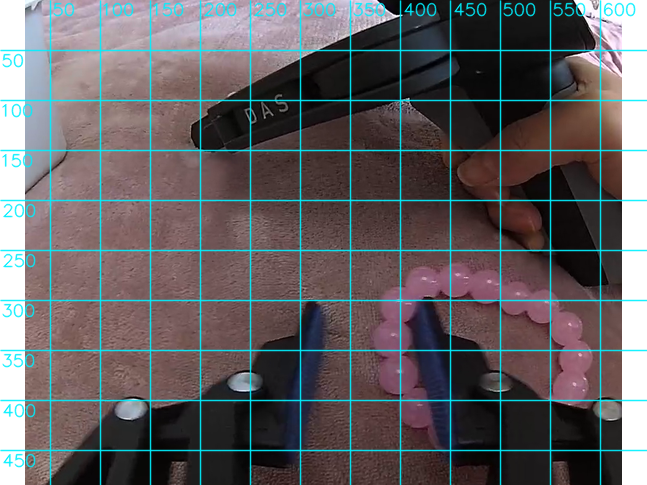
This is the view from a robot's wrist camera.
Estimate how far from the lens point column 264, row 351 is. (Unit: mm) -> Looks like 97 millimeters.
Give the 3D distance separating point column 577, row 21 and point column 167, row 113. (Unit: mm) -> About 195 millimeters.
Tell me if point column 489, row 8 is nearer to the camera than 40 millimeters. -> No.
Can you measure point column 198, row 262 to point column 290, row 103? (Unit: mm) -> ~66 millimeters
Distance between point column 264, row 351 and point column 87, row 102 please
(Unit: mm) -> approx 211 millimeters
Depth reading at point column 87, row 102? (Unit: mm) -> I'd say 202 millimeters.
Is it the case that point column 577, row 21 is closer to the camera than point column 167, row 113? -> Yes.
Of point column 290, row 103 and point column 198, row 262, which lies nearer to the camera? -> That's point column 290, row 103.
